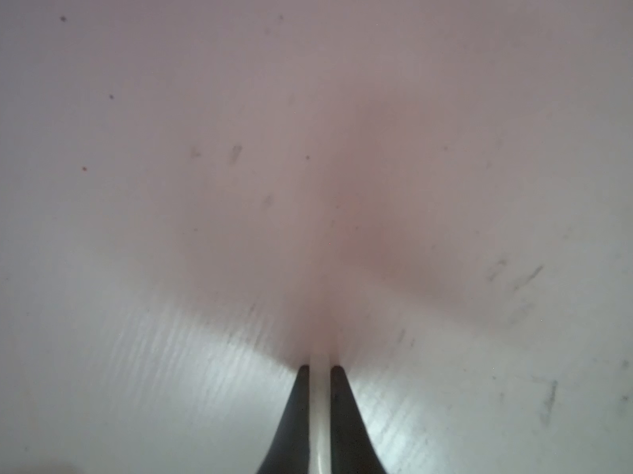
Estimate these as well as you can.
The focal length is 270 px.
<question>From where this photo was taken, how far away is the point at (544, 155)?</question>
<answer>0.082 m.</answer>
<question>what is distance of the point at (232, 315) to the camera</question>
<answer>0.097 m.</answer>
<question>So is the point at (62, 395) further from the camera than 0.06 m, would you say? (yes/no)</question>
<answer>Yes.</answer>
